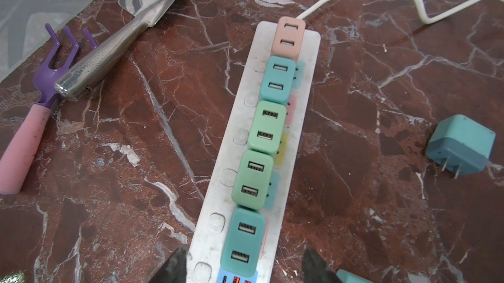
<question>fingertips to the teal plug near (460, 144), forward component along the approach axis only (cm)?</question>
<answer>11.5 centimetres</answer>
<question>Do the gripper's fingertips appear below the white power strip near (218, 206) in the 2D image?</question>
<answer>Yes</answer>
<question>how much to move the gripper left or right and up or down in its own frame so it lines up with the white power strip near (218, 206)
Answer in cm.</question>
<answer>Left: 2.5 centimetres, down: 4.1 centimetres</answer>
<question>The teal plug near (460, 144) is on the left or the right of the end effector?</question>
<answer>Right</answer>
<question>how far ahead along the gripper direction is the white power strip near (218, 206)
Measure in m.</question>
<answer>0.079 metres</answer>
